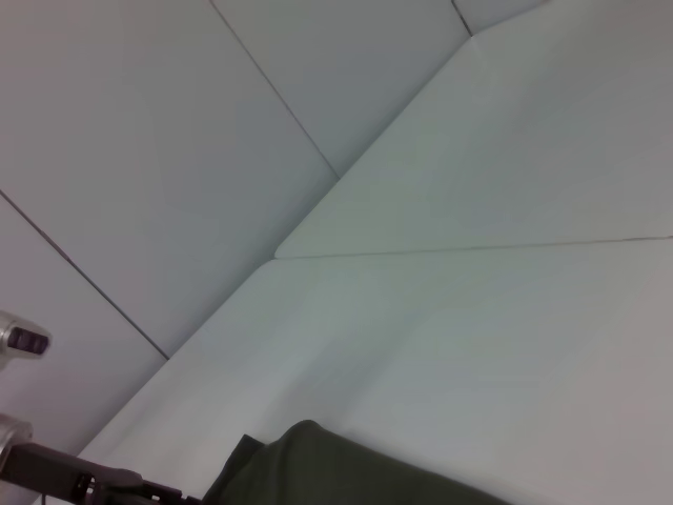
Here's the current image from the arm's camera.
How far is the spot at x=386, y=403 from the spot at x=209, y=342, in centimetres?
39.8

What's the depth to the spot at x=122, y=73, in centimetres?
83.5

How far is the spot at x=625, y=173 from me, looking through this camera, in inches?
21.4

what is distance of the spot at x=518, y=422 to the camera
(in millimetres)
401

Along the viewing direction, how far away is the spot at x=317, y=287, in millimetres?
757

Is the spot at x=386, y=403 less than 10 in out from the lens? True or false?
False

